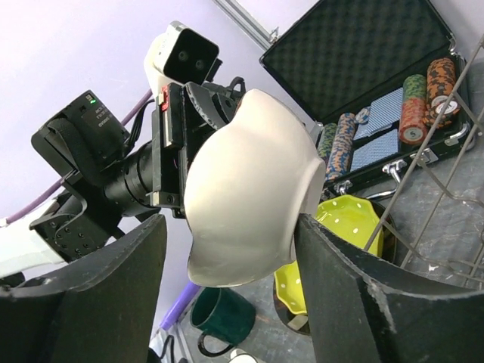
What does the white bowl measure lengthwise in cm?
8.7

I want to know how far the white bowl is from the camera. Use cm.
12.8

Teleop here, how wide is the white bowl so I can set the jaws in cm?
4.8

